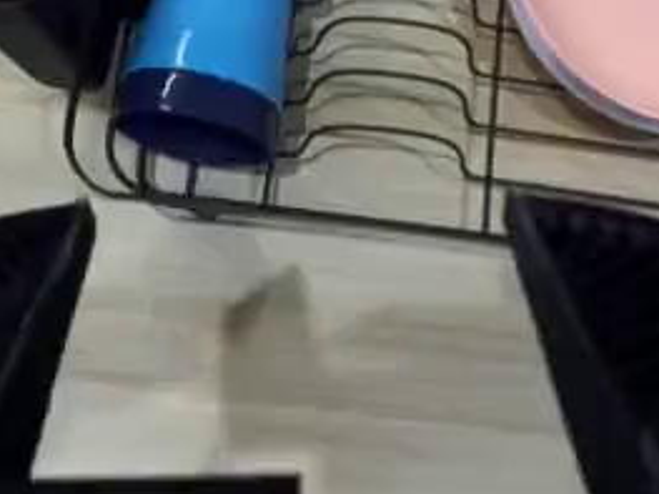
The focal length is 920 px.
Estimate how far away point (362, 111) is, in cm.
48.7
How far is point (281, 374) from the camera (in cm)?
45.3
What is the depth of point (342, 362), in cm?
45.4
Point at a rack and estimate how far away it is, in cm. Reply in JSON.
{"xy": [434, 124], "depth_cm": 48.4}
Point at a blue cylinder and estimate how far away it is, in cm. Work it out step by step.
Pixel: (201, 99)
Edges: (135, 41), (284, 58)
Size in the image = √((284 - 135)² + (58 - 41)²) = 150 px
Real size ≈ 6.7 cm
Distance from the camera = focal length · real size / size in the image = 920 · 6.7 / 150 = 41.1 cm
